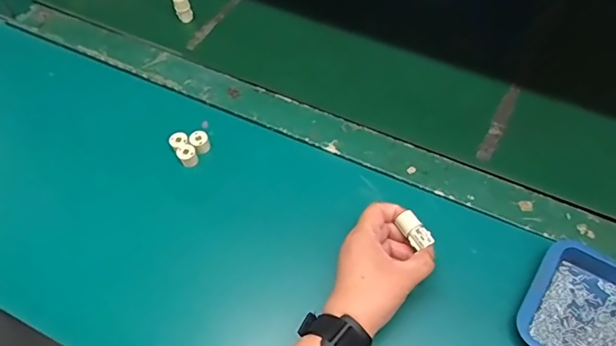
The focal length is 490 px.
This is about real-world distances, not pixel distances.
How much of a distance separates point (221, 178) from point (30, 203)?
20.4cm

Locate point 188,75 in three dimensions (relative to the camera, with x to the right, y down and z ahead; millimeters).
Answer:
(-148, -122, 644)

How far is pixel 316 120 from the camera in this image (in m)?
0.596

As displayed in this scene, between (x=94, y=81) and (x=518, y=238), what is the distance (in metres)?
0.544

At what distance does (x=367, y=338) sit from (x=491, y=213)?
20.2 cm

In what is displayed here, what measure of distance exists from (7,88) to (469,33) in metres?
0.700

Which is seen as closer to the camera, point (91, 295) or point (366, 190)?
point (91, 295)

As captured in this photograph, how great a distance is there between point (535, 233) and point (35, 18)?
70.4 cm

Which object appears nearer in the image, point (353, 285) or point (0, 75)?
point (353, 285)

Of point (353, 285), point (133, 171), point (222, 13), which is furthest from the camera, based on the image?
point (222, 13)

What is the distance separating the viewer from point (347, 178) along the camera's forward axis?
1.801 feet

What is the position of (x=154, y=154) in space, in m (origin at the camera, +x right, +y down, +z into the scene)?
(-0.177, -0.020, 0.592)

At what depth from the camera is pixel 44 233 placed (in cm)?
53.6

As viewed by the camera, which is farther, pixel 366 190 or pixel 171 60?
pixel 171 60

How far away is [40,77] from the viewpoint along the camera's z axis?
0.663 metres

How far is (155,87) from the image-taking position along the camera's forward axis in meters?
0.642

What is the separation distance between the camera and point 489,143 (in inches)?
22.56

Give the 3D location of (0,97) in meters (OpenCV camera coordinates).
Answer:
(-0.376, -0.091, 0.645)

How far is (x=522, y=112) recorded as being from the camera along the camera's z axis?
0.584 meters

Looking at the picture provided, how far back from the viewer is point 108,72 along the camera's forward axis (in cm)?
66.1

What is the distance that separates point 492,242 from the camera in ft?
1.604

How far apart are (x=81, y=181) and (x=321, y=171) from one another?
269mm

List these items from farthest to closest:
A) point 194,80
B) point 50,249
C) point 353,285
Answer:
point 194,80
point 50,249
point 353,285
